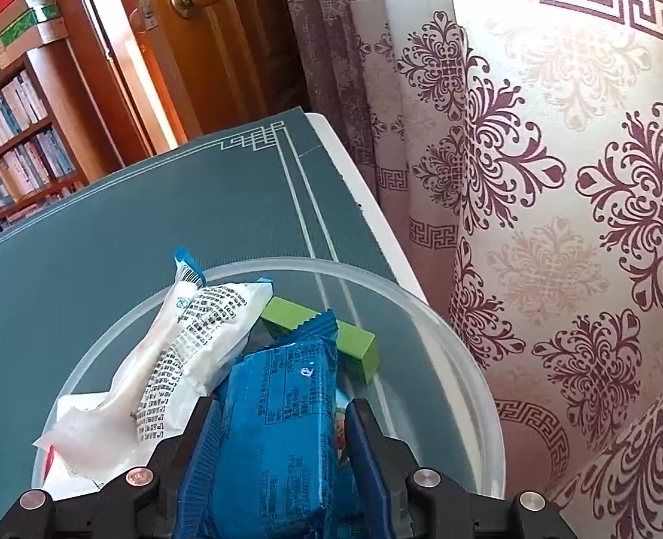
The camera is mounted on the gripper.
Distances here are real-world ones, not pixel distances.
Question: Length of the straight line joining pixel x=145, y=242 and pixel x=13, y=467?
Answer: About 232 mm

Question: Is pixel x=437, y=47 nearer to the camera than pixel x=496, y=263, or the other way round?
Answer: Pixel x=496, y=263

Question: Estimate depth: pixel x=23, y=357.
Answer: About 232 mm

